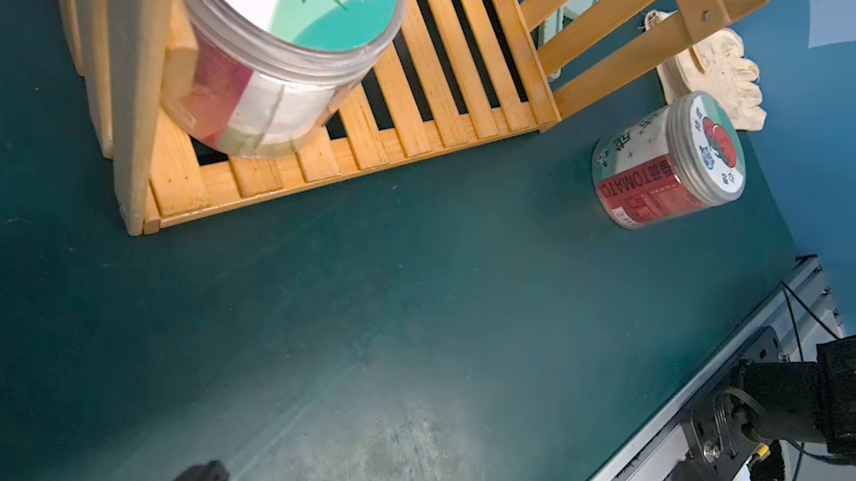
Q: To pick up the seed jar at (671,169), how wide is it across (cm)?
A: 7.7 centimeters.
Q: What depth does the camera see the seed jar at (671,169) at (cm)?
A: 34.1 centimeters.
